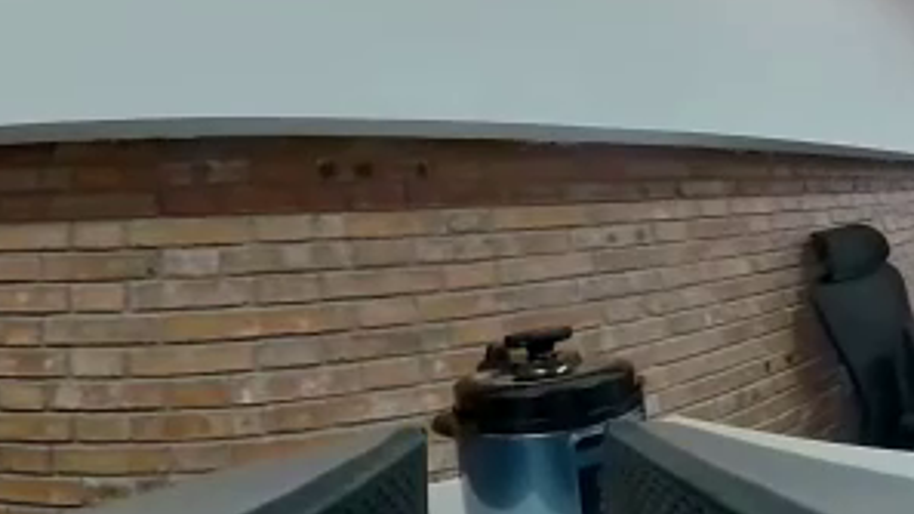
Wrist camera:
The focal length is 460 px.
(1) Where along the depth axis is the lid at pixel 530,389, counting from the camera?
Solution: Approx. 49.0 cm.
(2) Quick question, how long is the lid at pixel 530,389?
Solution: Approx. 21.0 cm.
